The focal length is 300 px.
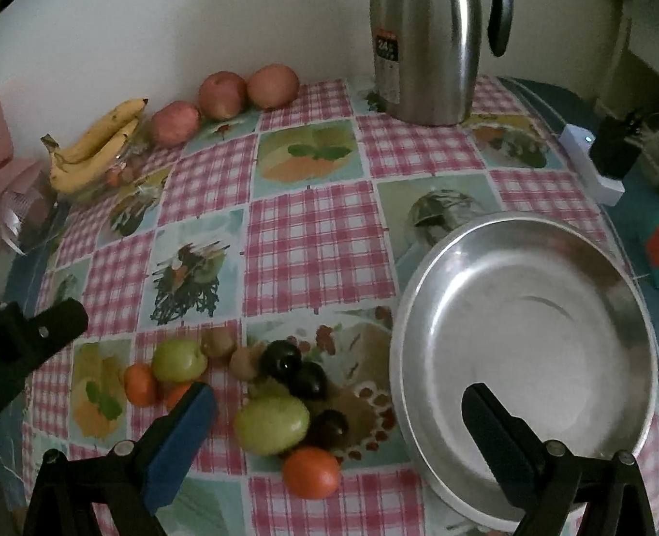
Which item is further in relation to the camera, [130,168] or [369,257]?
[130,168]

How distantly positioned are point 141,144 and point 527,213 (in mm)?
496

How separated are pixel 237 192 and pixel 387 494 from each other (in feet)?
0.99

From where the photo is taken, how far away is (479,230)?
0.20 meters

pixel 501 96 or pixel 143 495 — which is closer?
pixel 143 495

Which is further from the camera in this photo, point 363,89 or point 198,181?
point 363,89

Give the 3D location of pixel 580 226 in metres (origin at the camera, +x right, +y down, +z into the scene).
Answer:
(0.249, -0.051, 0.217)

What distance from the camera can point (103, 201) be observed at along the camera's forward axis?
1.188 feet

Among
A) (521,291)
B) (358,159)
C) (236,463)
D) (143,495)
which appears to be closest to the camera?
(143,495)

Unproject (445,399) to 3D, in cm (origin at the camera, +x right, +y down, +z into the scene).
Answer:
(7.8, 8.6, 17.3)

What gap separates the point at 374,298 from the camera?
218 millimetres

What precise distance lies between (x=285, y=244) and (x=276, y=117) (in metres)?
0.21

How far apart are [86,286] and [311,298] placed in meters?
0.30

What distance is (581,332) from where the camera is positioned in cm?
17.2

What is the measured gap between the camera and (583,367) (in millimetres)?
160

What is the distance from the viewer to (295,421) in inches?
6.24

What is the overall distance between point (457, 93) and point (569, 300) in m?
0.25

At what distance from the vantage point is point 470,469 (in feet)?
0.47

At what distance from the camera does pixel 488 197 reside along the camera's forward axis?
0.25 meters

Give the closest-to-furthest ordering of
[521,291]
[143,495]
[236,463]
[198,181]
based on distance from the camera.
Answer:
[143,495] → [236,463] → [521,291] → [198,181]

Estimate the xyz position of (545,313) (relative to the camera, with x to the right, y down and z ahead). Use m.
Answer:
(0.171, 0.031, 0.188)

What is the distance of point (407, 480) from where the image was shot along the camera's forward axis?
15.2 centimetres

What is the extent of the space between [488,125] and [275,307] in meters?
0.33
